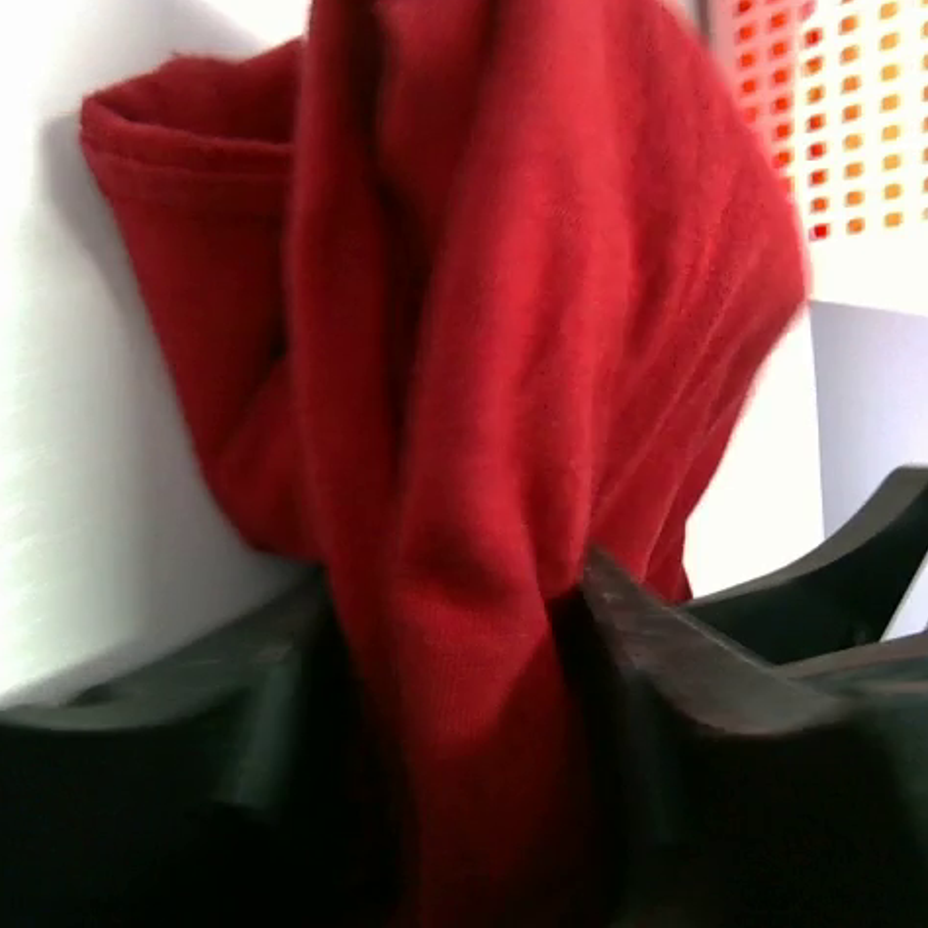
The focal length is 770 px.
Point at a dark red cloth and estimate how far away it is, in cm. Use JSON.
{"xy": [464, 251], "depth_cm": 8.9}
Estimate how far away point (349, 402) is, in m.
0.096
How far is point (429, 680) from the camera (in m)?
0.090
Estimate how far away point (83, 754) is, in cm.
4.4
